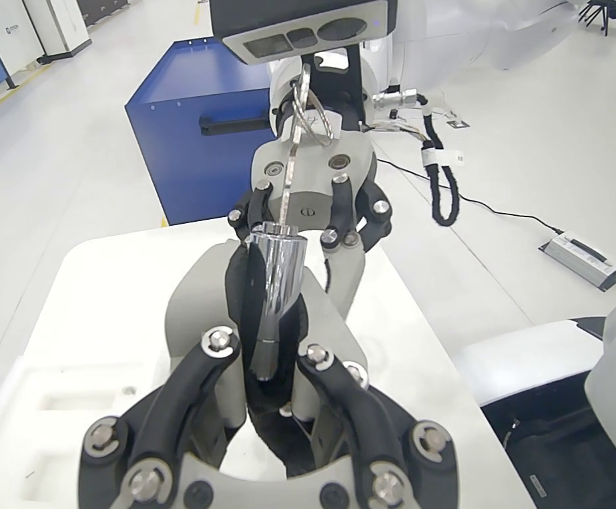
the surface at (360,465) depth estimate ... 6.2 cm
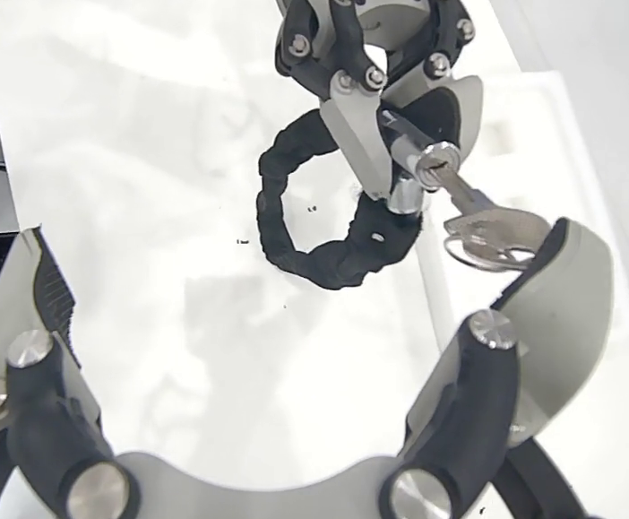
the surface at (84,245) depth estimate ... 40.5 cm
